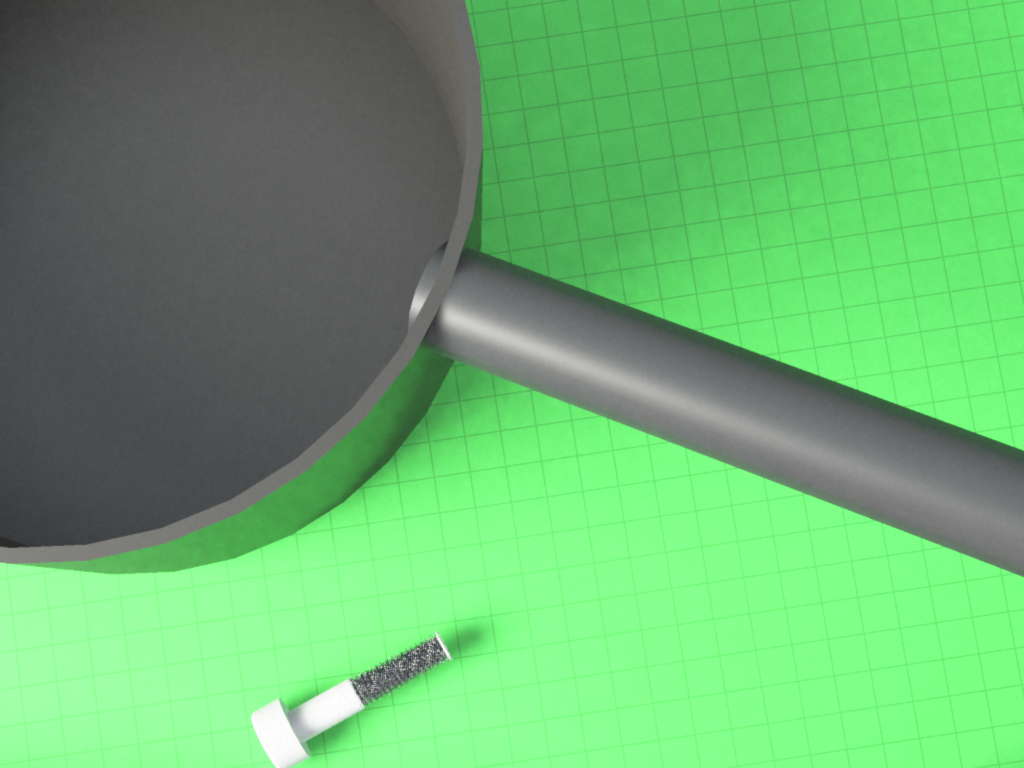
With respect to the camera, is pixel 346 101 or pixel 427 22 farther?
pixel 346 101

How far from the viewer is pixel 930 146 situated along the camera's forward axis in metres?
0.486

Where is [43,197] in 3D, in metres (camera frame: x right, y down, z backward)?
(-0.112, -0.044, -0.482)

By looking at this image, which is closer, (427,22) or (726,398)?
(726,398)

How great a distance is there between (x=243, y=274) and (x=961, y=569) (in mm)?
182

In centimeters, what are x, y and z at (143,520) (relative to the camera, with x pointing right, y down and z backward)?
(-8.6, 3.2, -47.1)

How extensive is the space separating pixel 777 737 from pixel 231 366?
6.05 inches

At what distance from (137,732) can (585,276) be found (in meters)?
0.150

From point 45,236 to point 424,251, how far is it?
90 mm

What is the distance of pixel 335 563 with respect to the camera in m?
0.473

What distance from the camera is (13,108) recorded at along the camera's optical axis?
1.591ft

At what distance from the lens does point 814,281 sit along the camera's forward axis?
48.2cm

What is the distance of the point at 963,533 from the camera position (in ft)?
1.190

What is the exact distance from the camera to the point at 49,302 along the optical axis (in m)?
0.478

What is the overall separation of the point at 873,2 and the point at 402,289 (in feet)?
0.441

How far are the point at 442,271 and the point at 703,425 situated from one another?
5.8cm

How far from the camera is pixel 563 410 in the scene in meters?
0.478

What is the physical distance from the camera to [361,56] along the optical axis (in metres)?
0.486

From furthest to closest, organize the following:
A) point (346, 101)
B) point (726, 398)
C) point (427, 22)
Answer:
point (346, 101) > point (427, 22) > point (726, 398)

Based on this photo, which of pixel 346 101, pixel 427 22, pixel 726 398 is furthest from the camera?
pixel 346 101

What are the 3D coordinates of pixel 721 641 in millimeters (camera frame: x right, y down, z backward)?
(49, 60, -470)

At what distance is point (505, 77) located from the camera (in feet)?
1.605
